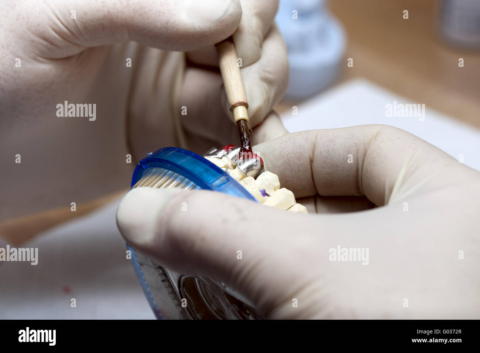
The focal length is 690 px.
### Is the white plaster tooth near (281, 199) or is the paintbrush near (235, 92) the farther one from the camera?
Farther: the paintbrush

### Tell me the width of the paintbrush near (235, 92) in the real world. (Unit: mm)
Roughly 6 mm.

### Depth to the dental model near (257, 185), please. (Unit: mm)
The depth is 194 mm.

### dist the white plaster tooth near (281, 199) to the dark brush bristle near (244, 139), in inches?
The distance is about 1.3 in.

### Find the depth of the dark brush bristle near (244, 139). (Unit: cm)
Somewhere near 21.7 cm.

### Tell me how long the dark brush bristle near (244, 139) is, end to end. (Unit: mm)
Estimated 12 mm.

